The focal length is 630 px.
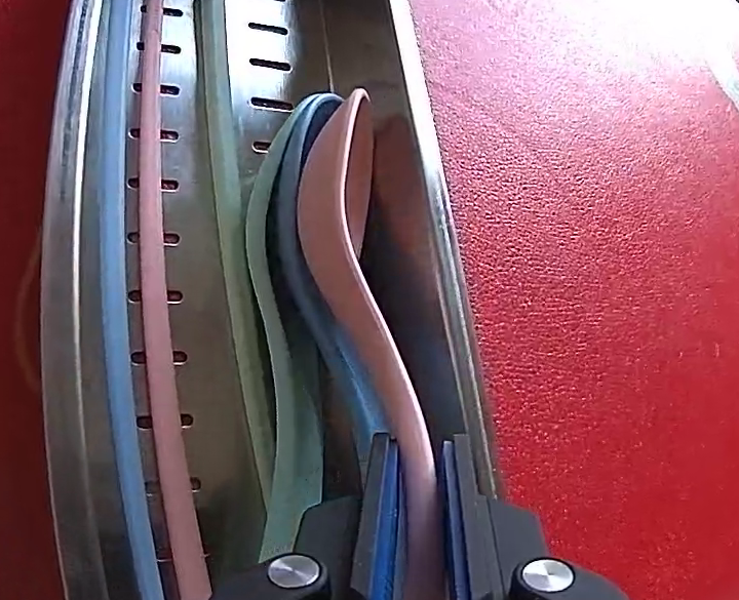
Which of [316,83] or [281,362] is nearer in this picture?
[281,362]

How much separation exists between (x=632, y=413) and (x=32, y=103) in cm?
23.0

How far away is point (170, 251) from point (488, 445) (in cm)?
9.3

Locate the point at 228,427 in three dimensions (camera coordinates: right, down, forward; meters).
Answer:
(-0.035, 0.032, 0.153)

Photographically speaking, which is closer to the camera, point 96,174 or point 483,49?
point 96,174

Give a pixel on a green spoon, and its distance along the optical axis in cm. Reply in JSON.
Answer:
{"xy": [293, 411], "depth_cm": 14.1}

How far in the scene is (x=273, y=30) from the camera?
0.20m

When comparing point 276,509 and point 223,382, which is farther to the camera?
point 223,382

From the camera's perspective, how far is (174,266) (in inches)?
6.27

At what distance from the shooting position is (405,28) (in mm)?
170

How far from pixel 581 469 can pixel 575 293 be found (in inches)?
2.60

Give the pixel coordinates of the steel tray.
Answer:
(84, 183)

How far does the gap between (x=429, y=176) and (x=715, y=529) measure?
0.20 metres

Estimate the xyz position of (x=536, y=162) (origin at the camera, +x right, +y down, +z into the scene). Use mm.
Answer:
(66, -55, 241)

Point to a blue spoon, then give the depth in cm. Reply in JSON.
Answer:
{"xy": [293, 243], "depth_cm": 14.3}

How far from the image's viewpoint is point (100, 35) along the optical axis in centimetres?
16.4

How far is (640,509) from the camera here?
0.21 meters

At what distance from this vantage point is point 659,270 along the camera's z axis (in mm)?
260

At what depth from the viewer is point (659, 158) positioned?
0.29 metres

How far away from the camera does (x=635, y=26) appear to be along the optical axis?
330 mm
